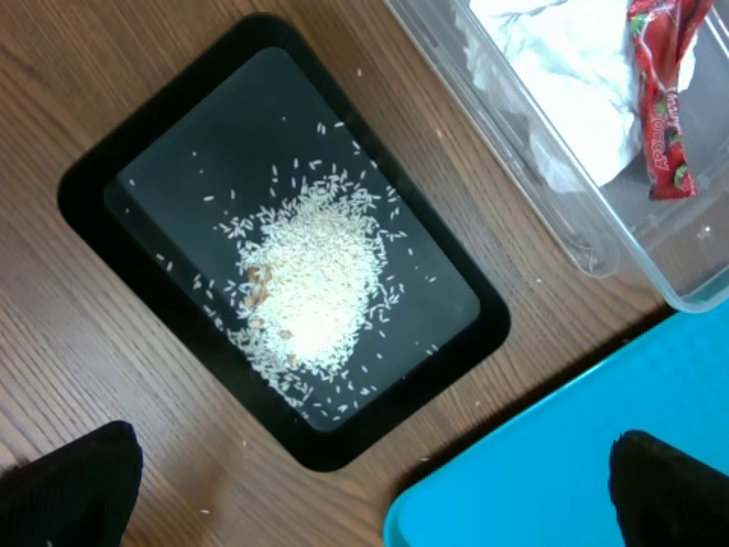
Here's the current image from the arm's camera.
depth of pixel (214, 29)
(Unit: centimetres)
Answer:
around 33.3 cm
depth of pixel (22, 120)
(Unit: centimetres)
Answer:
around 33.9 cm
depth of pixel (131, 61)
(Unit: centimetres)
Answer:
around 33.5 cm
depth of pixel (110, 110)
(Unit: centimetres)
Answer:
around 34.0 cm
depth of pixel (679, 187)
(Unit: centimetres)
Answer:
around 31.0 cm
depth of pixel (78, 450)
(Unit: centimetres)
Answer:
around 7.9 cm
